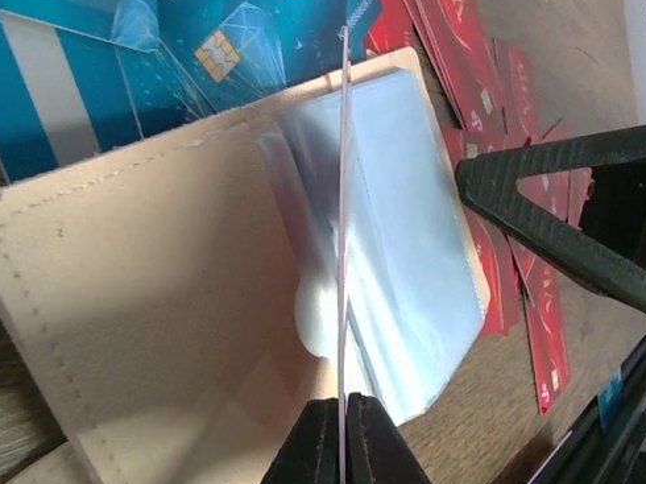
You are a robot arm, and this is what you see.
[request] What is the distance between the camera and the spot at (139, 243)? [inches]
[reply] Its depth is about 4 inches.
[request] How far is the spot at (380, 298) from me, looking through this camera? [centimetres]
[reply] Approximately 14 centimetres.
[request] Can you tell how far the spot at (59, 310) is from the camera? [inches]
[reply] About 3 inches from the camera.
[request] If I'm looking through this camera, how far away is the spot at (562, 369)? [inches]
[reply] It's 11 inches away.
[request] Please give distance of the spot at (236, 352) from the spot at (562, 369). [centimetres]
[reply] roughly 24 centimetres
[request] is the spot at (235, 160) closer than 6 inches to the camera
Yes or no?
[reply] yes
